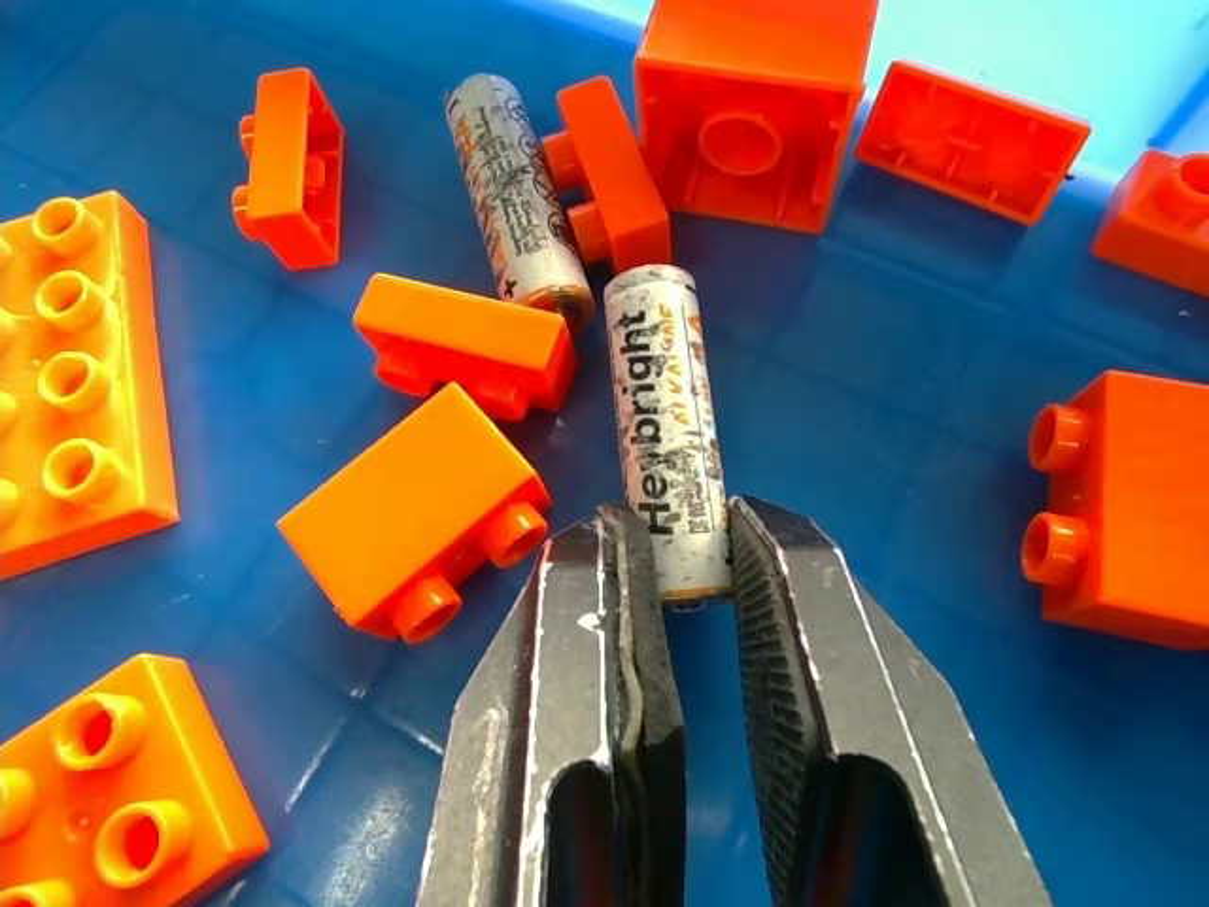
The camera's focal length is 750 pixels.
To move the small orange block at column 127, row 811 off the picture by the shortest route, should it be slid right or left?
Left

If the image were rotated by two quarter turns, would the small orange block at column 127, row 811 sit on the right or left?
Right

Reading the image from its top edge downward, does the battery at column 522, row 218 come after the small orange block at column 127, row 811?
No

